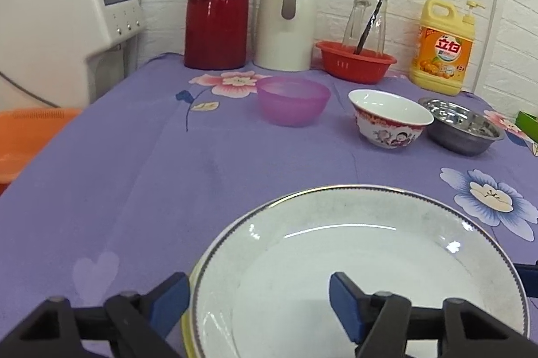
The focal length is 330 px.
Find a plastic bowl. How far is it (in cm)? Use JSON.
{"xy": [288, 100], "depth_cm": 38.2}
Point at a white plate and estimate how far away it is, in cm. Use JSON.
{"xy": [261, 310], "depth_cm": 15.9}
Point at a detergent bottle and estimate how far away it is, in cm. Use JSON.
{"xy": [438, 68], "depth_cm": 69.0}
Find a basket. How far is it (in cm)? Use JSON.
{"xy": [10, 138], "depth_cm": 57.0}
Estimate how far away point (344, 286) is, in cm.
12.4
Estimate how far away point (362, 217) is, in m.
0.204
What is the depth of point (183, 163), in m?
0.316
